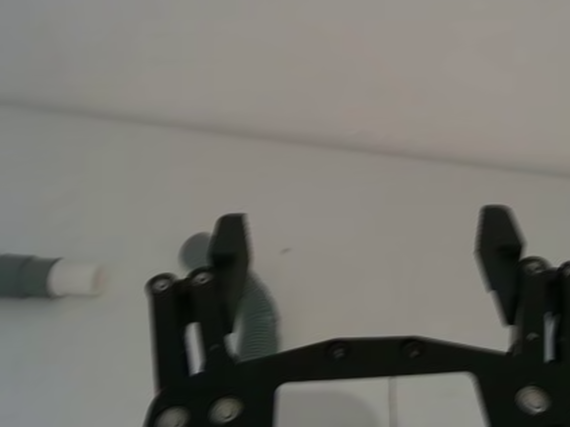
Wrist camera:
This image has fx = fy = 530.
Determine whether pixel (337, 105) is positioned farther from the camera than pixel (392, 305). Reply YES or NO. YES
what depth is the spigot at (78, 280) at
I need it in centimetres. The spigot at (78, 280) has a depth from the camera of 36.1 cm.
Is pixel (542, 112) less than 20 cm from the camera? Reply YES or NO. NO
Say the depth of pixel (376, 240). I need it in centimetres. In camera coordinates, pixel (376, 240) has a depth of 41.3 cm.
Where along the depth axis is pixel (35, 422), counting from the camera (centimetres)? From the lens, pixel (35, 422) is about 32.0 cm away.
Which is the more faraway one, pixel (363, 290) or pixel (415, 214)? Of pixel (363, 290) and pixel (415, 214), the more distant from the viewpoint is pixel (415, 214).
